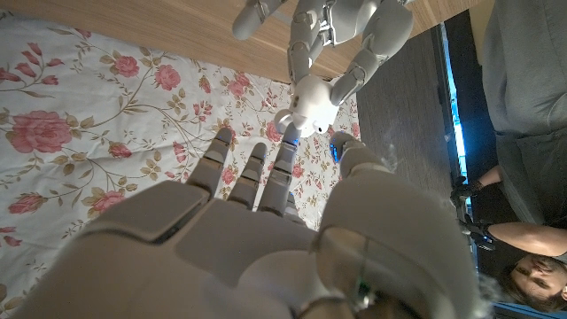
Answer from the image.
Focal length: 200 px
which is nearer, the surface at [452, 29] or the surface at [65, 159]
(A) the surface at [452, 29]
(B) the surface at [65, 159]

B

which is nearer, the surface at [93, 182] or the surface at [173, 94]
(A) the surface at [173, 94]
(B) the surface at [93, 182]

B

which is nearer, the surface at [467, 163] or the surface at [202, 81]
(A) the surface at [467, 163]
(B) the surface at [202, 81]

B

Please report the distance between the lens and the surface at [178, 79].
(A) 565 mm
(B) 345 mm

A

